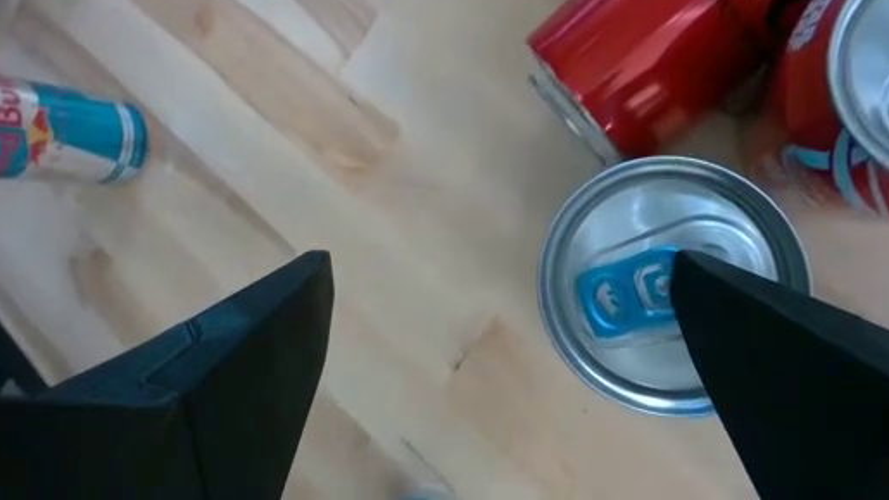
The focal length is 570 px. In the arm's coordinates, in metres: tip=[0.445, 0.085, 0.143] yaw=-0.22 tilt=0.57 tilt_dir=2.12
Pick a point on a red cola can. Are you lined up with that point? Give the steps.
Red cola can: pixel (888, 130)
Where the gripper would land: (542, 275)
Gap right in the image ≈ 0.066 m
Gap up in the image ≈ 0.030 m
Image right, in the arm's axes = (cos(yaw), sin(yaw)) = (cos(-0.22), sin(-0.22)) = (0.976, -0.218)
Image up, in the arm's axes = (-sin(yaw), cos(yaw)) = (0.218, 0.976)
Move = gap right × image right + gap up × image up = 0.066 × (0.976, -0.218) + 0.030 × (0.218, 0.976) = (0.071, 0.015) m
New position = tip + move = (0.445, 0.085) + (0.071, 0.015) = (0.516, 0.100) m
Distance to move = √(0.071² + 0.015²) = 0.073 m
Lined up (within 0.02 m)? 0.073 ≥ 0.02, so no
